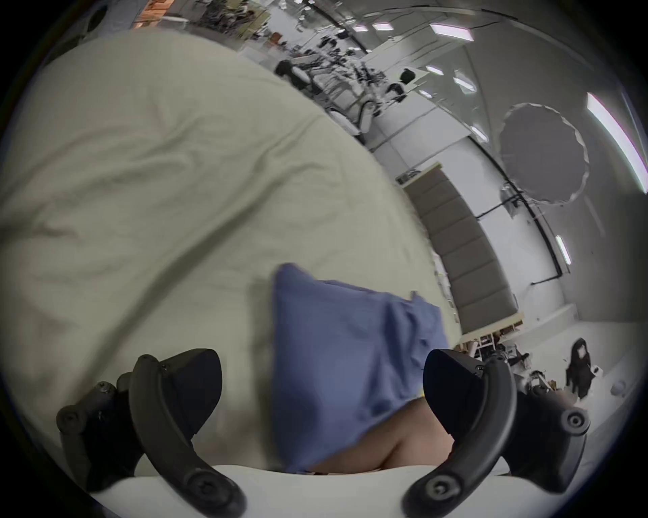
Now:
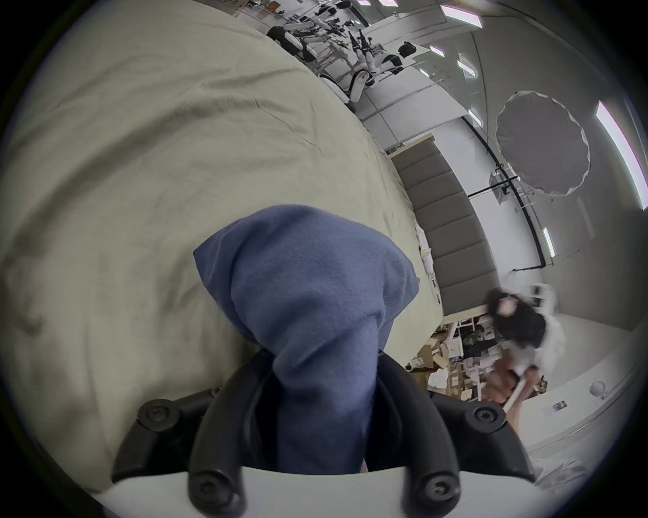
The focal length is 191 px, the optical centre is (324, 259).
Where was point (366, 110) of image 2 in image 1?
[375, 139]
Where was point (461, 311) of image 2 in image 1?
[478, 328]
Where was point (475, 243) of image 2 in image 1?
[487, 262]
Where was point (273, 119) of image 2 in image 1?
[319, 179]
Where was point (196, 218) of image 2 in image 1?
[296, 264]
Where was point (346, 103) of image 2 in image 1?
[357, 136]
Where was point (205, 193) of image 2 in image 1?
[297, 247]
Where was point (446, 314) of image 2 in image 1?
[464, 332]
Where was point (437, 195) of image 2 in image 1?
[449, 220]
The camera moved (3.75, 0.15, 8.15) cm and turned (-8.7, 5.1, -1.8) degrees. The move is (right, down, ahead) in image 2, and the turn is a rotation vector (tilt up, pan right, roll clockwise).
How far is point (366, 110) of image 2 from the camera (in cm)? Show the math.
In image 1: (375, 139)
Lens distortion: too large to triangulate
Depth by eye ≈ 290.9 cm
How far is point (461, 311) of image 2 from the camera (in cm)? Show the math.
In image 1: (478, 328)
Lens distortion: too large to triangulate
Depth by eye ≈ 80.6 cm
